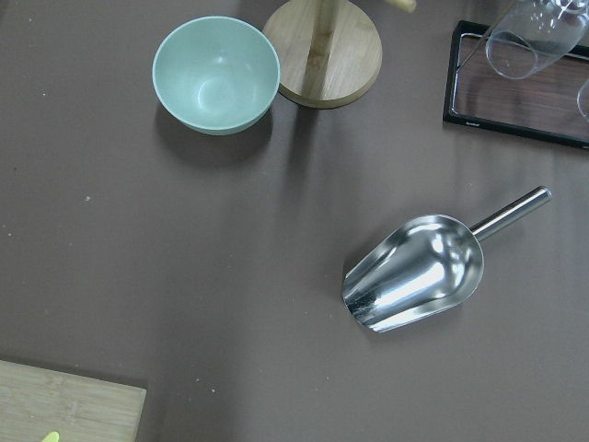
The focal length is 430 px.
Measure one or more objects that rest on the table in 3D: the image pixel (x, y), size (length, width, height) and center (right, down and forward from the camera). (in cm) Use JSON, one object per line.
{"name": "metal scoop", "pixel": [429, 265], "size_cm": [23.7, 9.5, 4.7], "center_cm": [16.5, 3.7, 45.6]}
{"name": "light green bowl", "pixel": [219, 75], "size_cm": [13.1, 12.7, 5.3], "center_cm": [-8.4, -15.7, 48.1]}

